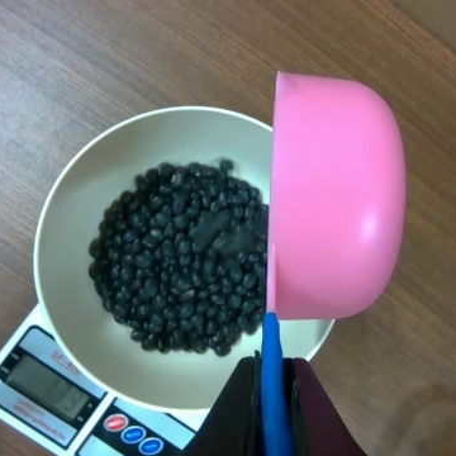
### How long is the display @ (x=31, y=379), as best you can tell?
close to 2.0 inches

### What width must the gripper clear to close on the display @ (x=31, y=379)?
Roughly 0.8 inches.

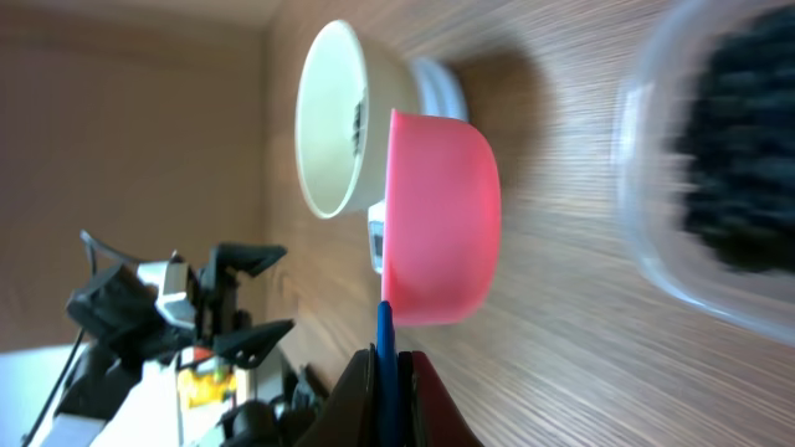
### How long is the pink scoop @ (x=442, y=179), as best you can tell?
close to 2.5 inches

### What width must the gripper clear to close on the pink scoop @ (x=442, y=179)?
Roughly 1.4 inches.

